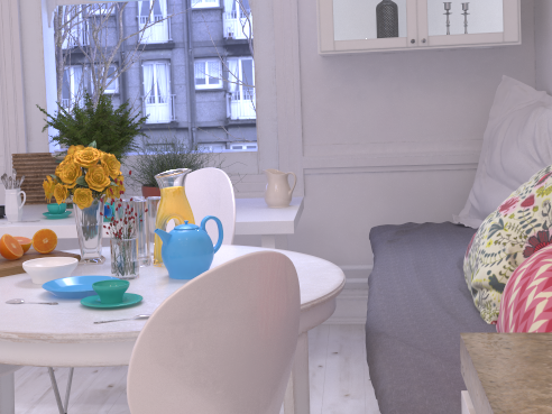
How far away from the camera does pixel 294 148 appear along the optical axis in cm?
465

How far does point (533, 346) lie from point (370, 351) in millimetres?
1401

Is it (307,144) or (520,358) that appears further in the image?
(307,144)

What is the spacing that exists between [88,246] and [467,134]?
2296 millimetres

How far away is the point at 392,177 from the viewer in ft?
15.2

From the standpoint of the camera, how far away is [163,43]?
798 centimetres

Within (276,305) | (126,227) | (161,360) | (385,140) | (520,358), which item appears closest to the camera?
(520,358)

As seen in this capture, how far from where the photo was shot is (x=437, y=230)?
421 cm

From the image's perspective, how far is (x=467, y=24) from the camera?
4.14 meters

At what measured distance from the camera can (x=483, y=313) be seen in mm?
2645

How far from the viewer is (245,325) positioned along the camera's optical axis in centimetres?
169

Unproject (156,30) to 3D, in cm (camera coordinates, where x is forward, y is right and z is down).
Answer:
(797, -97, -143)

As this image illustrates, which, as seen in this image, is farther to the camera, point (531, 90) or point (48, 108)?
point (48, 108)

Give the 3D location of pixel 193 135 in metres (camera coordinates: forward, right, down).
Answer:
(8.05, -0.67, -0.58)

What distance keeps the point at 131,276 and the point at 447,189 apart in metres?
2.35

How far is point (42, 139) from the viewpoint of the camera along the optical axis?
478 cm

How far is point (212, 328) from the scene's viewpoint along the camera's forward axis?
5.39 ft

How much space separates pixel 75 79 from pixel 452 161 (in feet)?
14.2

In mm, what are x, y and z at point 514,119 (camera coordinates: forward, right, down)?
(4250, 990, -368)

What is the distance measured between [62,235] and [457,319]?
1.68m

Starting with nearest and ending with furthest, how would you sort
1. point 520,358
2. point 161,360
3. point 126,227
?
point 520,358, point 161,360, point 126,227

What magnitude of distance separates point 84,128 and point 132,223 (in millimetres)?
1370
